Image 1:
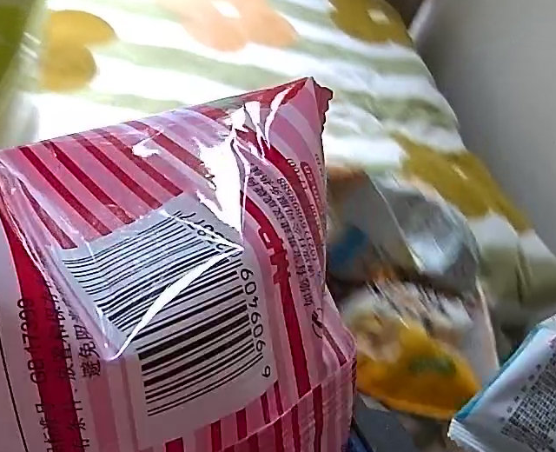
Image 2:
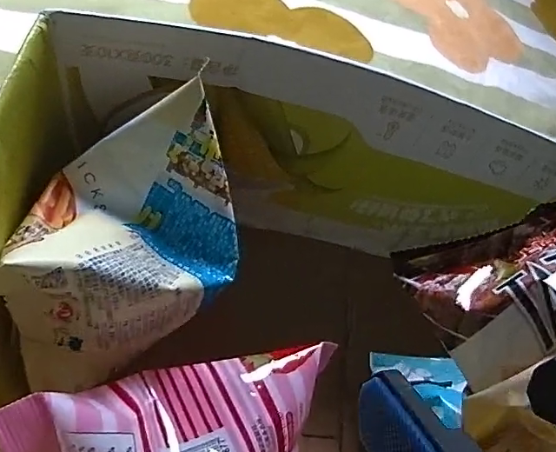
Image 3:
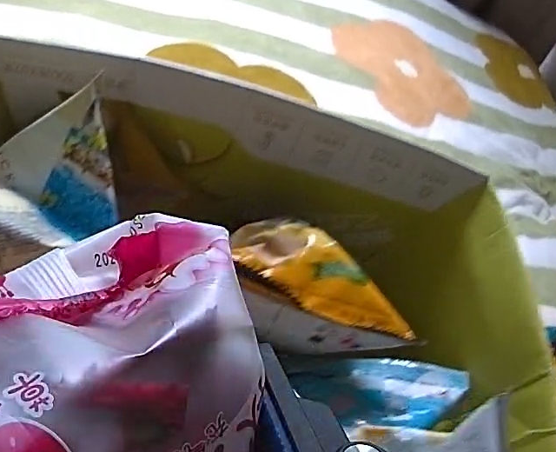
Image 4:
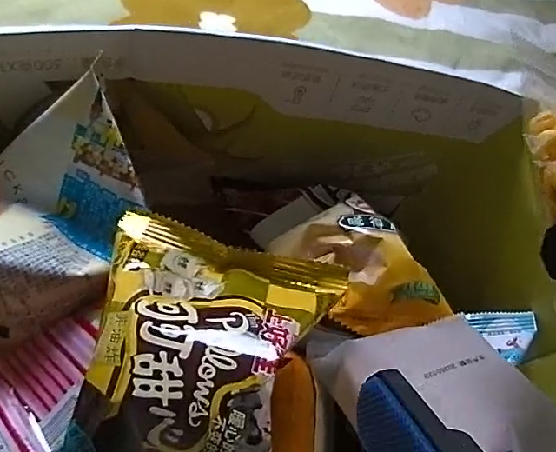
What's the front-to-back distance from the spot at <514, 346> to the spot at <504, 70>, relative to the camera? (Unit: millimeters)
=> 594 mm
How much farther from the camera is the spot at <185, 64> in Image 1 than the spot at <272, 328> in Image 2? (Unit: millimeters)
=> 605 mm
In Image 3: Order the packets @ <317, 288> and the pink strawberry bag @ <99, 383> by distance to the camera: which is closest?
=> the pink strawberry bag
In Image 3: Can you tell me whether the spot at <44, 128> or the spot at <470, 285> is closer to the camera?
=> the spot at <44, 128>
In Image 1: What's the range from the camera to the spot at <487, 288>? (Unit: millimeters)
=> 708 mm
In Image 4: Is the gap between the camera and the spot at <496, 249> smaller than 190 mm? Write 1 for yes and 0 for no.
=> 0
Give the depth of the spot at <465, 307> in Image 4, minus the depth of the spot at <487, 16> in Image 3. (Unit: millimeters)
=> -1103 mm
